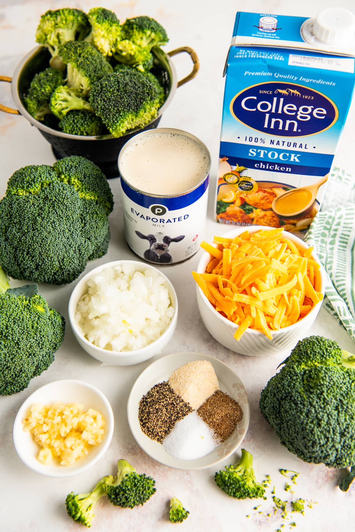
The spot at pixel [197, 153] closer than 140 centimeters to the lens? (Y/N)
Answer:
Y.
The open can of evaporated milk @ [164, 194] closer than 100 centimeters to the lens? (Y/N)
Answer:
Y.
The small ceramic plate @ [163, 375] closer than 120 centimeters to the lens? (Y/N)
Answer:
Y.
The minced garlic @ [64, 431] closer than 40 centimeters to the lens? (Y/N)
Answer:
N.
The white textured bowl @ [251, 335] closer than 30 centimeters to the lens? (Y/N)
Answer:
N.
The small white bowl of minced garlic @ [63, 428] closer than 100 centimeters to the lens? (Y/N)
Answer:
Y.
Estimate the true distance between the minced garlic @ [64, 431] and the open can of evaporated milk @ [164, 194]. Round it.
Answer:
22 centimeters.
